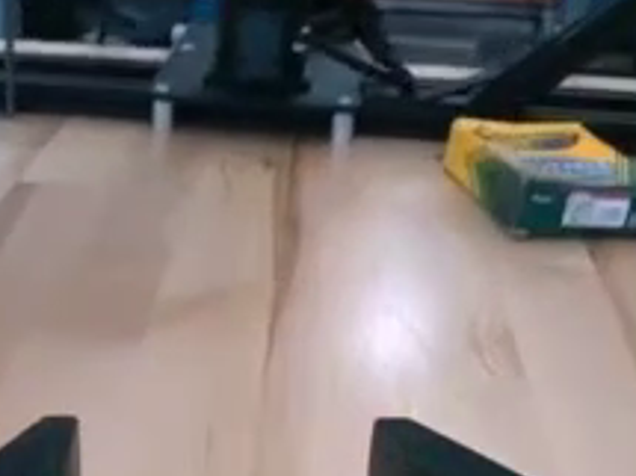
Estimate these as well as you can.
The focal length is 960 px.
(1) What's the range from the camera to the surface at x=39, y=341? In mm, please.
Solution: 342 mm
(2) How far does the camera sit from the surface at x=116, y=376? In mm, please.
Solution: 327 mm
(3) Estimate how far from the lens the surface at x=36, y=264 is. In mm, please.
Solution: 398 mm
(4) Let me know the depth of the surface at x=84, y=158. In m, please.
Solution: 0.522 m
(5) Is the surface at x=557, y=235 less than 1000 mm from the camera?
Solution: Yes
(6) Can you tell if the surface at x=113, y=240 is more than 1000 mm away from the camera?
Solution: No
